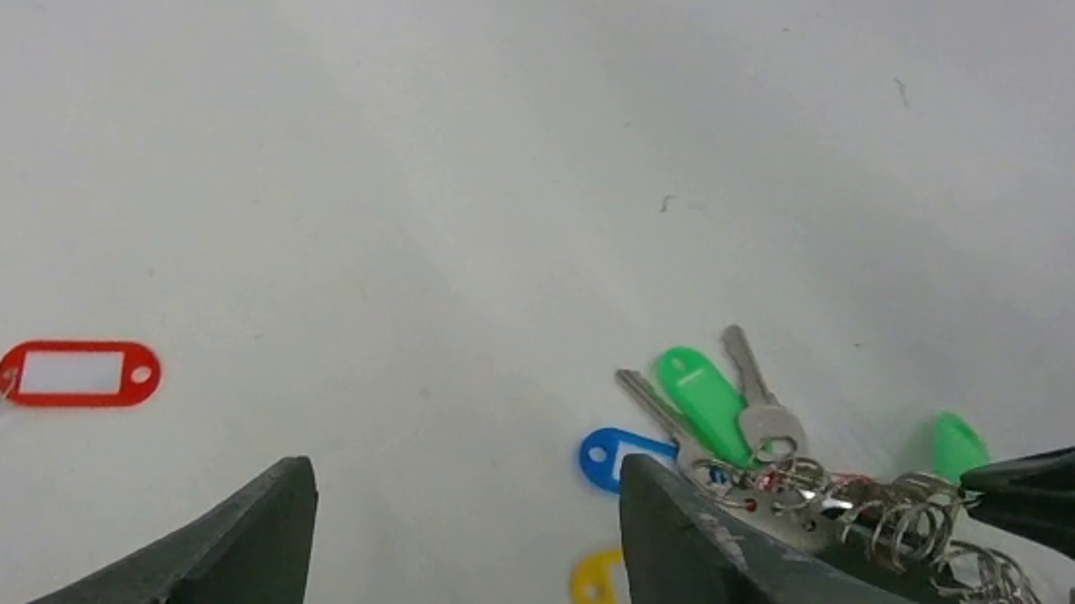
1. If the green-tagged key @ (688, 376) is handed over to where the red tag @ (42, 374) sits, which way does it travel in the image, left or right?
left
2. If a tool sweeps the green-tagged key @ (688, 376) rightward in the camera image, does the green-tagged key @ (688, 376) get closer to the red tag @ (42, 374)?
no
